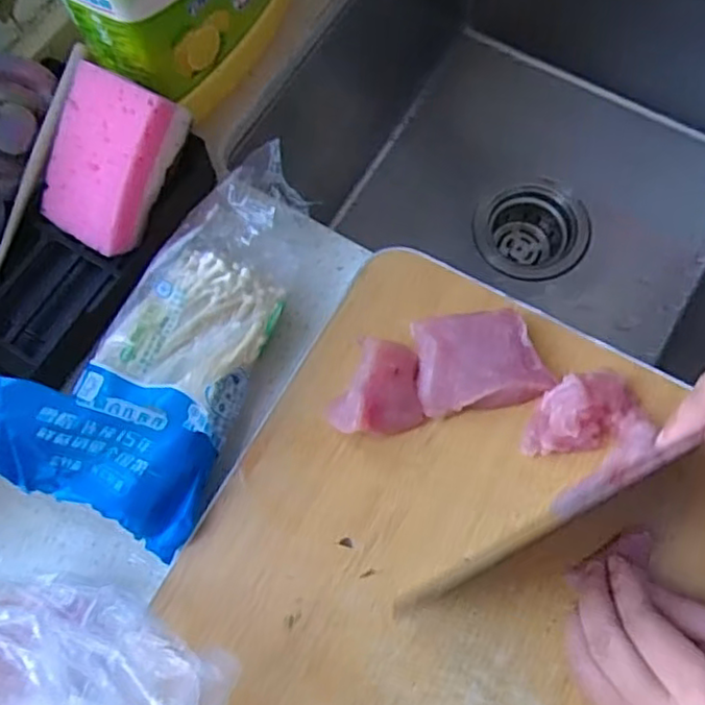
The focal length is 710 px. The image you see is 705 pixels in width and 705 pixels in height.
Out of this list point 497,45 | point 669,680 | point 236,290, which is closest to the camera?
point 669,680

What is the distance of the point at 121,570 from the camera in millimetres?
387

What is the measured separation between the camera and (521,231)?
730 millimetres

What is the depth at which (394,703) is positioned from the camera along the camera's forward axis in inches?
13.84

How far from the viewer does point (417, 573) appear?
37.1cm

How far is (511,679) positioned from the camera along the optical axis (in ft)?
1.152

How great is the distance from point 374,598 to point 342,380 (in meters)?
0.119

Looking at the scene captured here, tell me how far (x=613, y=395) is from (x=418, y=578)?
14.1 cm

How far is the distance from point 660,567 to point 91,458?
0.295 m

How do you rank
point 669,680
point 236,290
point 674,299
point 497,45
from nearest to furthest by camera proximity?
point 669,680 → point 236,290 → point 674,299 → point 497,45

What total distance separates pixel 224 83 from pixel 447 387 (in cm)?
24.7

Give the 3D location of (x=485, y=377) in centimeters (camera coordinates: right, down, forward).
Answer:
(7.2, 1.3, 38.5)

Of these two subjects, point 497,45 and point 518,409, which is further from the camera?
point 497,45

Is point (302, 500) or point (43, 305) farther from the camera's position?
point (43, 305)

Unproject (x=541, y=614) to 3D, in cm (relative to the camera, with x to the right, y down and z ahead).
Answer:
(9.6, 13.3, 36.0)

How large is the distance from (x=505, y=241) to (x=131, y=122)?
1.477 ft

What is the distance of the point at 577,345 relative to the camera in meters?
0.406

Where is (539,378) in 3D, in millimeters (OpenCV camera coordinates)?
(101, 14, 386)

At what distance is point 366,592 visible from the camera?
14.50 inches

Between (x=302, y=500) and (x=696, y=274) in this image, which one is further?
(x=696, y=274)

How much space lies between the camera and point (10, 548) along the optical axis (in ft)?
1.316

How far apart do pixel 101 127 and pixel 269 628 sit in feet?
0.931

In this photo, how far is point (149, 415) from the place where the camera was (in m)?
0.369
